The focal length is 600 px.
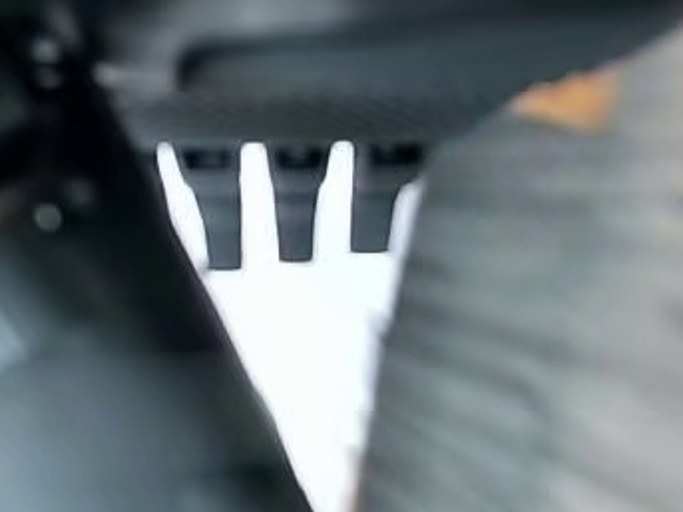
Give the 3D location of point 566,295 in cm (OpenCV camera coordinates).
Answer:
(30.6, 5.5, 85.0)

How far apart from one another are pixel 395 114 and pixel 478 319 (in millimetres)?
941

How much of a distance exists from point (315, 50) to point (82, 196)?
0.03m

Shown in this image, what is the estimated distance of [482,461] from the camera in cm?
95.2

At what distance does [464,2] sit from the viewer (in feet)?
0.18

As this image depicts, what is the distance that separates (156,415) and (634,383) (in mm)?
810

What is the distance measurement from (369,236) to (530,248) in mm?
821

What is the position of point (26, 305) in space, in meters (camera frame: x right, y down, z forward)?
(-0.027, 0.004, 0.050)

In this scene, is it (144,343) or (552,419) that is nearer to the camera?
(144,343)

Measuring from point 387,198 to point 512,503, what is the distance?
894 mm

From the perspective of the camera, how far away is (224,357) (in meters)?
0.06

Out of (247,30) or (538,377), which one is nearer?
(247,30)

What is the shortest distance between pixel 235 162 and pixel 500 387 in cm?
88.7

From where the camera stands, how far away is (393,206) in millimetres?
128

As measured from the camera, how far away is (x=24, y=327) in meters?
0.05

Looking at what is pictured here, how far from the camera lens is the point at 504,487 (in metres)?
0.92

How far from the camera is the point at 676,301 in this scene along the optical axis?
2.386ft

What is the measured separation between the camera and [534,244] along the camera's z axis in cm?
90.0

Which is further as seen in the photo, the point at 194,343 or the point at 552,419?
the point at 552,419

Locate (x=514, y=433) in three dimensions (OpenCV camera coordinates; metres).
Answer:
(0.254, 0.263, 0.908)

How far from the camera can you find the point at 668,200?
0.74 meters
